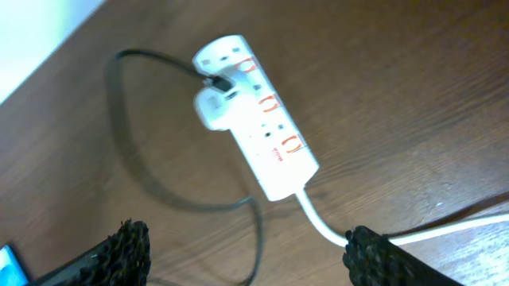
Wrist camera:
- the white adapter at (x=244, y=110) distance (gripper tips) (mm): 204
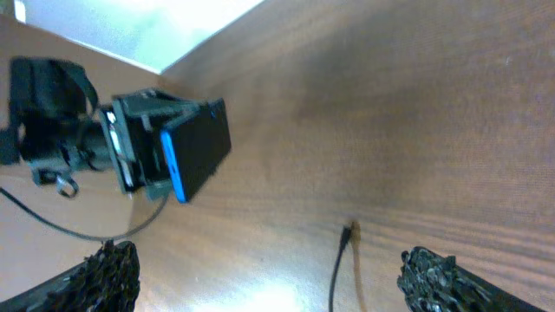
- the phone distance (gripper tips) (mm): 208
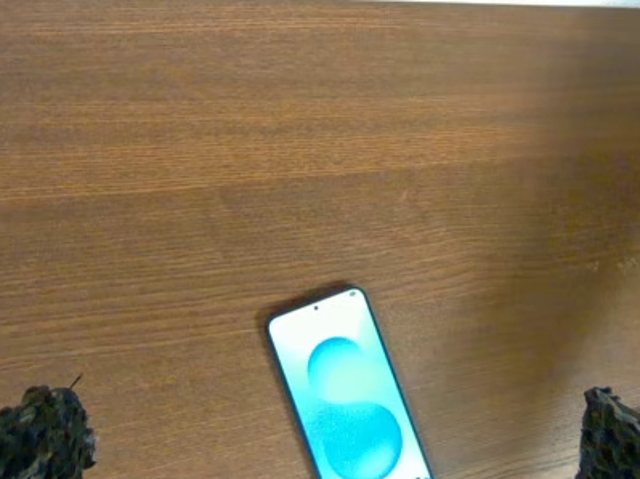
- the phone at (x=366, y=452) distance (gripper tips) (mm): 283
